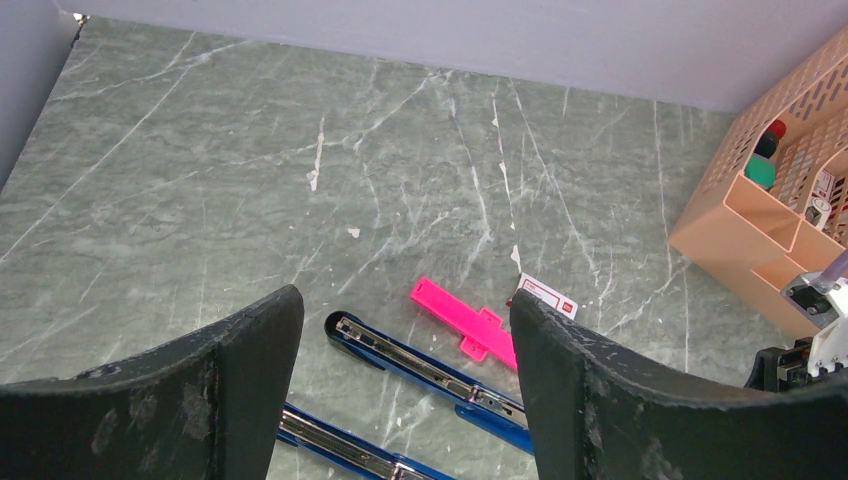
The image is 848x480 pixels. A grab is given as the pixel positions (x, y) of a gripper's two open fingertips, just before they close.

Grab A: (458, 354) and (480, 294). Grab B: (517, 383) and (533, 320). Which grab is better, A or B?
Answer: A

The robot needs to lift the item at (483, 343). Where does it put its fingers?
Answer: [[447, 342], [485, 295]]

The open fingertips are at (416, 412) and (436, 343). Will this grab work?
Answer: Yes

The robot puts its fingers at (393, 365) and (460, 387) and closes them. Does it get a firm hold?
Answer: No

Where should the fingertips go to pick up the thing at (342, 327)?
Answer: [[415, 399], [436, 354]]

